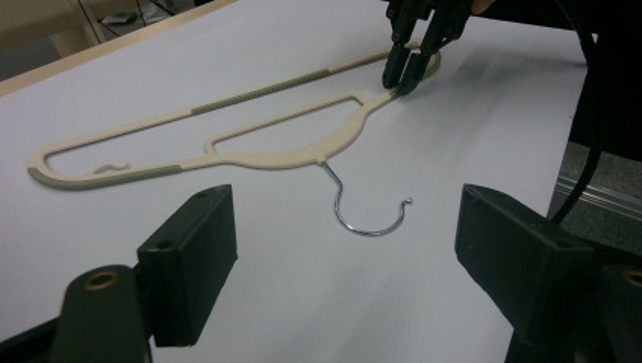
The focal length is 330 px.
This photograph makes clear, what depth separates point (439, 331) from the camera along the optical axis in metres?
0.17

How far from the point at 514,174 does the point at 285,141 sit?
7.35 inches

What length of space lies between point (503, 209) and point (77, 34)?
193.2cm

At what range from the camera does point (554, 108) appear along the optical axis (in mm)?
315

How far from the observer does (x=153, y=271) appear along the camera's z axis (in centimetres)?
6.7

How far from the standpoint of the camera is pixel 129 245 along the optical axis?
214 millimetres

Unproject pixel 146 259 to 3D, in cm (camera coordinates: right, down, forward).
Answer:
(-3.5, 1.6, 6.6)

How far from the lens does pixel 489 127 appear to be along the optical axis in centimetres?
29.5

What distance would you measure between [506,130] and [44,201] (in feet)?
1.24

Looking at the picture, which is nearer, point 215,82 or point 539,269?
point 539,269

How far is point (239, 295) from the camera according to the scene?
0.19m

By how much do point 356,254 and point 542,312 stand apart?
0.14 m

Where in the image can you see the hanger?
(280, 158)

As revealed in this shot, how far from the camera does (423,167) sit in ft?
0.86

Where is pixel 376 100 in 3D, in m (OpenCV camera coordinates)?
(0.055, -0.081, 0.326)

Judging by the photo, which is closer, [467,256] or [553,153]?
[467,256]

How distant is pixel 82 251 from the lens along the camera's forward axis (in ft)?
0.69

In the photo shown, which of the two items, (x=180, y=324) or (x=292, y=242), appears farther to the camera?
(x=292, y=242)
